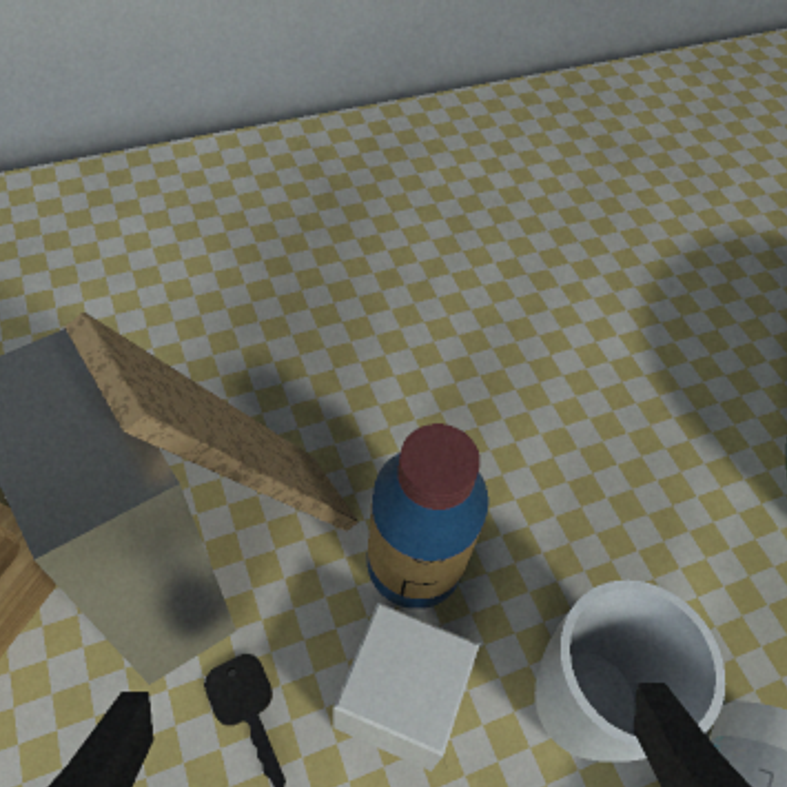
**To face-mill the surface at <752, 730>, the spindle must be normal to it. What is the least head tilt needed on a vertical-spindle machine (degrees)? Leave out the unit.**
55

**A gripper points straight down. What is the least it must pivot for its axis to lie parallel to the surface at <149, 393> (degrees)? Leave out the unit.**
25

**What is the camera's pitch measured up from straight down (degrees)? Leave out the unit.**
34

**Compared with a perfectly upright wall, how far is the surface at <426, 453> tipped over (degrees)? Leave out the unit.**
90

